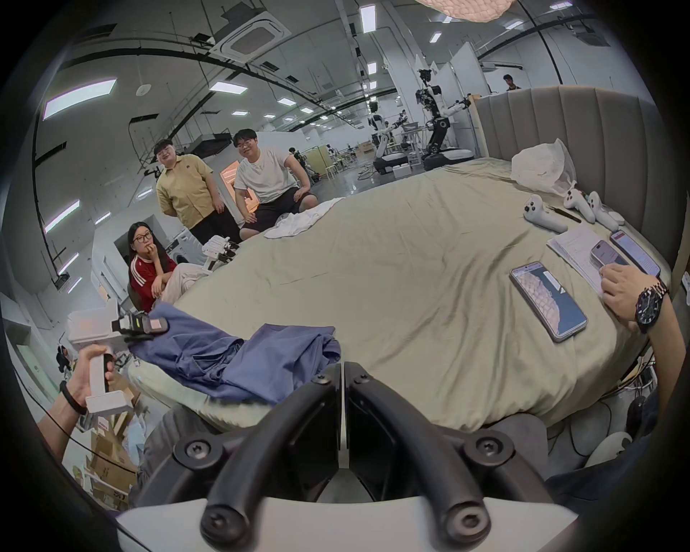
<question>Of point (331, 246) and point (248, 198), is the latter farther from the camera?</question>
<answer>yes</answer>
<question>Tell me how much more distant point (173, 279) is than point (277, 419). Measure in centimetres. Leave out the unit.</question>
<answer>104.8</answer>
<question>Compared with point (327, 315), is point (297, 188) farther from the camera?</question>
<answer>yes</answer>
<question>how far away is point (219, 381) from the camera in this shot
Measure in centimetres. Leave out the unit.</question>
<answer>27.3</answer>
